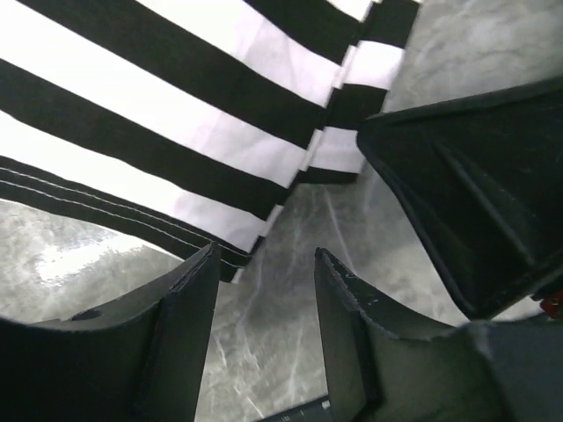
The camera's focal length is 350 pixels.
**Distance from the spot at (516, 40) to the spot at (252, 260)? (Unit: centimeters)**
about 17.5 centimeters

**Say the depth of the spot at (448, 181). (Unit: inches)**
about 4.1 inches

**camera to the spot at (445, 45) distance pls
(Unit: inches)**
about 6.6 inches

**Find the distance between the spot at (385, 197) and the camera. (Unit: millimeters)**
about 181 millimeters

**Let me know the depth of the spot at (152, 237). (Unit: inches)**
about 6.3 inches

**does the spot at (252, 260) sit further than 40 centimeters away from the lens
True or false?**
false

